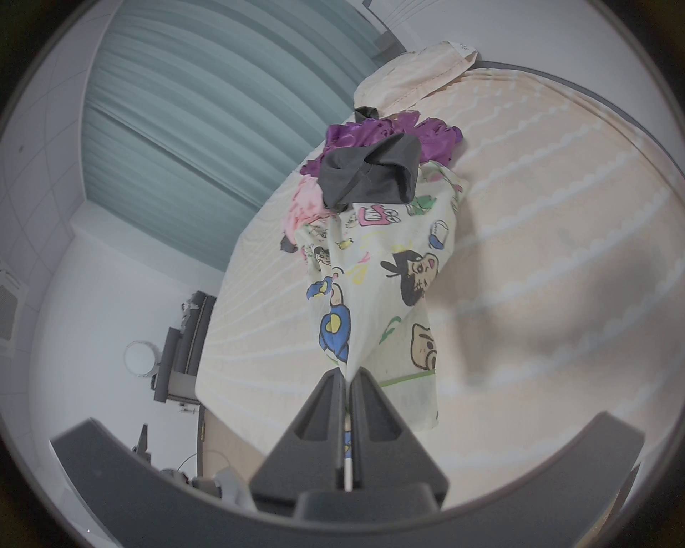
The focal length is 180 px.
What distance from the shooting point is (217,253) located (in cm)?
233.0

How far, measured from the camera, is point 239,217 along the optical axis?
1831 millimetres

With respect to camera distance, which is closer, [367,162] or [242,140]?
[367,162]

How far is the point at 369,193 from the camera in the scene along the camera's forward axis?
0.195 meters

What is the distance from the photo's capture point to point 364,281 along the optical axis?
12.1 cm

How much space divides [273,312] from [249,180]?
1.554 meters

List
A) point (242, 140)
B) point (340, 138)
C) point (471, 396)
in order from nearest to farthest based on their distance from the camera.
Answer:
1. point (471, 396)
2. point (340, 138)
3. point (242, 140)

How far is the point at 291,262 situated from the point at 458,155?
1.545 ft

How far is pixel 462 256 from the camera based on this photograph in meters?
0.196

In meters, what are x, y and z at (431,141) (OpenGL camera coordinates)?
(0.157, 0.233, -0.259)

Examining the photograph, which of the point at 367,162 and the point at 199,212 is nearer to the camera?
the point at 367,162

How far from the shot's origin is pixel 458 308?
0.586 feet

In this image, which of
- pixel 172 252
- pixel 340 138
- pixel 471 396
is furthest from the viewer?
pixel 172 252

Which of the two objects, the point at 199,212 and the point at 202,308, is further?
the point at 202,308

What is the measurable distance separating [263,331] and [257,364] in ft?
0.297

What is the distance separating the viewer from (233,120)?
102.3cm

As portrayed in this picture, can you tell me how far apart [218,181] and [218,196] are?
178 millimetres

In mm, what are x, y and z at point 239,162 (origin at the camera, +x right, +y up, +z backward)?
(-884, 973, -1327)

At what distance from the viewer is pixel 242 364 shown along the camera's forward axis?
0.499 m

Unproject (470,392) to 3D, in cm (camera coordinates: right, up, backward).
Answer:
(12.4, -11.3, -13.5)

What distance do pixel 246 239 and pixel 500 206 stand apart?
1429mm

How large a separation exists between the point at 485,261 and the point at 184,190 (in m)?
2.362

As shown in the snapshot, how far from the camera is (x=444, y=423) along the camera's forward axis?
5.42 inches
